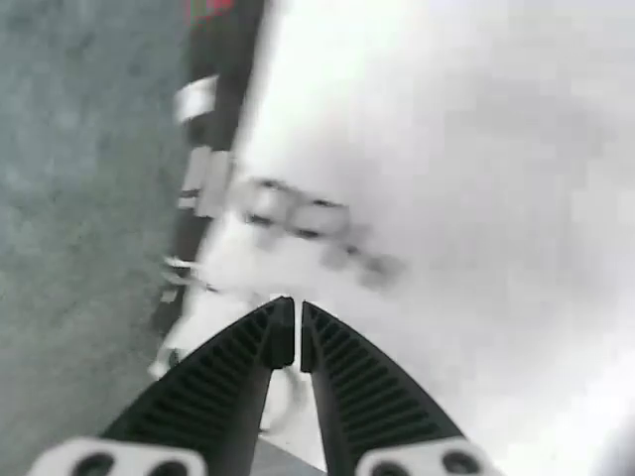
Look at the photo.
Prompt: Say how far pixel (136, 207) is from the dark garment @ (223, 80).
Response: approximately 9.3 cm

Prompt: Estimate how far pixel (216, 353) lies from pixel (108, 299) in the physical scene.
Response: approximately 13.2 cm

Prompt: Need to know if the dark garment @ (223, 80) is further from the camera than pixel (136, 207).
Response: no

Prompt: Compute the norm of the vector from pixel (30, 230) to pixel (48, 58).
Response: approximately 7.4 cm

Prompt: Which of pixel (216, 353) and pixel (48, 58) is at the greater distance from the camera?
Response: pixel (48, 58)

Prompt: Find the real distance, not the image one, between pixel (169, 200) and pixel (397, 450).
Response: approximately 15.4 cm

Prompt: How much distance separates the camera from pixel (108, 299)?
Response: approximately 21.1 cm

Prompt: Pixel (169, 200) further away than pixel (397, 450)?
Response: yes

